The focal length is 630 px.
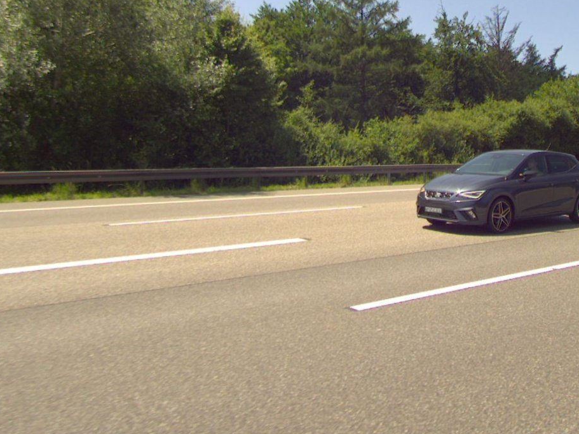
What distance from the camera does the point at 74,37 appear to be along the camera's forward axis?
21.6 m

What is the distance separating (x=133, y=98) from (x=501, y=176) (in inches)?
754

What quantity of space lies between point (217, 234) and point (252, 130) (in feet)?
54.0

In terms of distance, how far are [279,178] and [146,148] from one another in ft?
18.5

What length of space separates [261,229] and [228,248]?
223 centimetres

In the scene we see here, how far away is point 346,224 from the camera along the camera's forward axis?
12001 mm

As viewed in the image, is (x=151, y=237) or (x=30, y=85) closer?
(x=151, y=237)

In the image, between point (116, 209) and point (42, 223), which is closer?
point (42, 223)

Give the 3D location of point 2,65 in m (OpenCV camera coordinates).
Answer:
(-8.77, -4.56, 20.53)

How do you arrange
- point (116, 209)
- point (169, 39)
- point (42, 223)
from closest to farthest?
point (42, 223)
point (116, 209)
point (169, 39)

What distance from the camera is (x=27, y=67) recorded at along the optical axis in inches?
833

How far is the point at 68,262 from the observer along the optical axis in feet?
27.8

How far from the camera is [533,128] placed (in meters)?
37.5

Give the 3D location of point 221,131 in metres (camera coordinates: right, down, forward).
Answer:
(-2.76, -3.41, 26.52)

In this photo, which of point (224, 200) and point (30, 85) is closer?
point (224, 200)

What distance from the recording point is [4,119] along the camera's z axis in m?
21.8

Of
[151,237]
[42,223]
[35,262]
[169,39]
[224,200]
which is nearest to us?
[35,262]

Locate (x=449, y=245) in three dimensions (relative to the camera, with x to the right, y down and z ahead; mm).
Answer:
(2394, 422, 9328)

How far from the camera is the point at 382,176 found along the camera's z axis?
25052 mm

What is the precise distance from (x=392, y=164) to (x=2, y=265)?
23.9 metres

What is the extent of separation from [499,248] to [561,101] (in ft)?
109

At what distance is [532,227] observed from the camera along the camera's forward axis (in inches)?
442

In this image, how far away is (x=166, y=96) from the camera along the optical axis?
81.3ft
